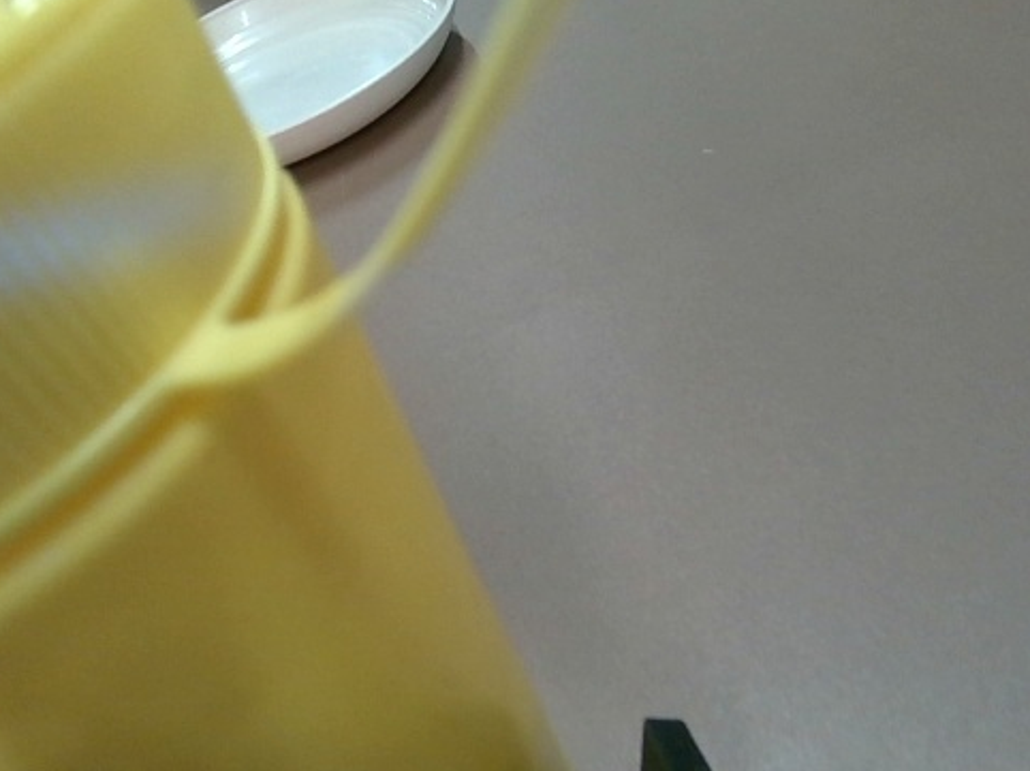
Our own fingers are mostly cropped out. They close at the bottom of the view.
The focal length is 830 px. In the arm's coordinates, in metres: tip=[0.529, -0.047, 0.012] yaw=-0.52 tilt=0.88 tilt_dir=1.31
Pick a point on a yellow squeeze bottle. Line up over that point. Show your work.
Yellow squeeze bottle: pixel (95, 475)
Going straight down, the gripper lands at: (405, 735)
Gap right in the picture: about 0.010 m (measured parallel to the ground, though from here the point appears left of the landing spot)
Gap up in the picture: about -0.017 m (measured parallel to the ground, though from here the point appears above the landing spot)
Picture right, in the arm's axes = (cos(yaw), sin(yaw)) = (cos(-0.52), sin(-0.52)) = (0.868, -0.497)
Picture up, in the arm's axes = (-sin(yaw), cos(yaw)) = (0.497, 0.868)
Move = gap right * picture right + gap up * picture up = 0.010 * (0.868, -0.497) + (-0.017) * (0.497, 0.868) = (0.000, -0.020) m
New position = tip + move = (0.529, -0.047) + (0.000, -0.020) = (0.529, -0.067) m
Length of the move = sqrt(0.000^2 + (-0.020)^2) = 0.02000 m
Lined up to begin with (within 0.02 m)? 0.02000 >= 0.02, so no
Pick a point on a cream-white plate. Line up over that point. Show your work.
Cream-white plate: pixel (332, 48)
Going straight down, the gripper lands at: (405, 735)
Gap right in the picture: about -0.060 m
Gap up in the picture: about 0.385 m
Picture right, in the arm's axes = (cos(yaw), sin(yaw)) = (cos(-0.52), sin(-0.52)) = (0.868, -0.497)
Picture up, in the arm's axes = (-sin(yaw), cos(yaw)) = (0.497, 0.868)
Move = gap right * picture right + gap up * picture up = -0.060 * (0.868, -0.497) + 0.385 * (0.497, 0.868) = (0.139, 0.364) m
New position = tip + move = (0.529, -0.047) + (0.139, 0.364) = (0.668, 0.317) m
Length of the move = sqrt(0.139^2 + 0.364^2) = 0.390 m
Lined up to begin with (within 0.02 m)? 0.390 >= 0.02, so no
